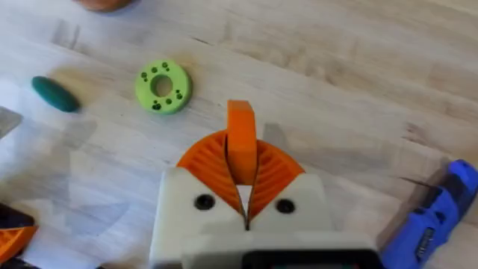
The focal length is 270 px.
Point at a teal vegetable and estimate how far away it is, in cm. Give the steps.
Position in the image: (54, 94)
Endpoints: (33, 77), (77, 111)
Span in the image = √((77 − 33)² + (111 − 77)²) = 56 px
Physical span ≈ 8.8 cm
Depth = focal length × physical span ÷ span in the image = 270 × 8.8 ÷ 56 = 42.4 cm
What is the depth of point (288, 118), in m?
0.444
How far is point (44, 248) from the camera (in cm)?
45.4
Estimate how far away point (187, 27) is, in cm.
47.1
